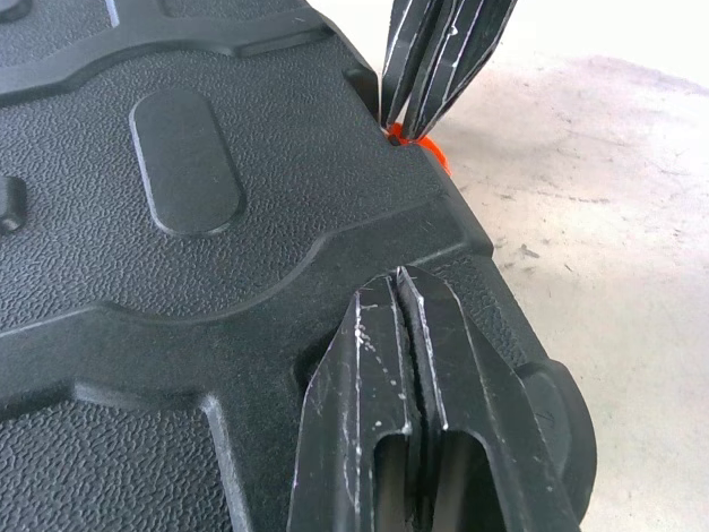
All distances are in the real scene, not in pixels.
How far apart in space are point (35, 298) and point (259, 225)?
0.053 m

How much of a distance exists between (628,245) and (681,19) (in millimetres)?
187

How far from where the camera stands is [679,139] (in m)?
0.208

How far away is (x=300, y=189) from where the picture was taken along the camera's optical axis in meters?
0.124

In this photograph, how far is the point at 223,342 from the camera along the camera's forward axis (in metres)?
0.095

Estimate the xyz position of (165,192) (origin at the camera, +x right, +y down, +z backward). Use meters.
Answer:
(-0.049, -0.019, -0.117)

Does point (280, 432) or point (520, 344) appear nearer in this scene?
point (280, 432)

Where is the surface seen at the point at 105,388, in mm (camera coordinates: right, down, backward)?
(-49, 24, -88)

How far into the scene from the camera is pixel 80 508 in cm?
8.0

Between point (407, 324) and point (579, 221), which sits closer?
point (407, 324)

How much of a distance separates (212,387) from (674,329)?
0.508 ft

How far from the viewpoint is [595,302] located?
15.9 centimetres

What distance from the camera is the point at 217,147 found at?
12.8 cm

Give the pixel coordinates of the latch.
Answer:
(438, 152)

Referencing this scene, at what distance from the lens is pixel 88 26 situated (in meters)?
0.156

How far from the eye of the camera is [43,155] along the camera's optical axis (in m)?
0.122

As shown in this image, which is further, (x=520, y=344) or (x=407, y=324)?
(x=520, y=344)

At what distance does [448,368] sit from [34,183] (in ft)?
0.382
